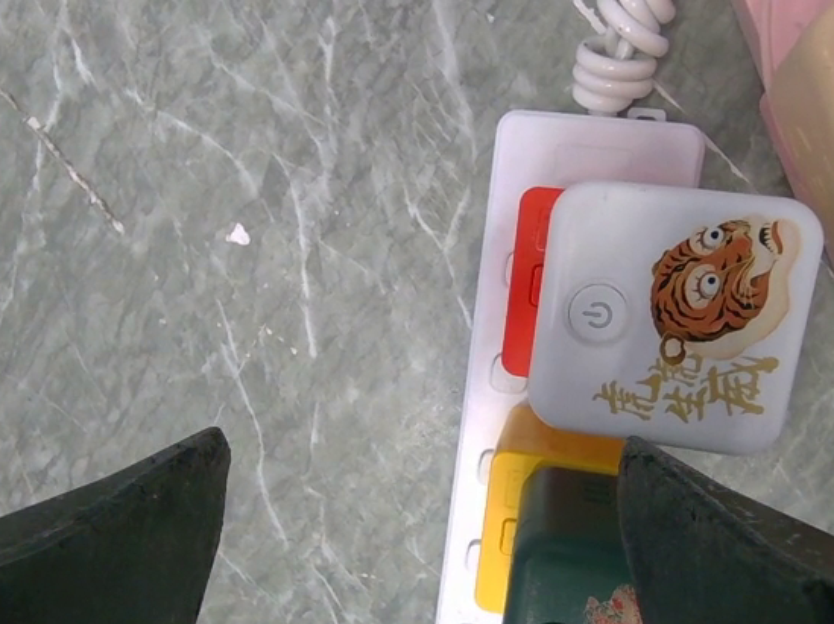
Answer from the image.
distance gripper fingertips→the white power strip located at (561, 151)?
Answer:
5.9 inches
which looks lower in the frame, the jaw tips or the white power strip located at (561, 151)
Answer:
the jaw tips
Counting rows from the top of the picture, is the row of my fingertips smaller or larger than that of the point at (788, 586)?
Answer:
smaller
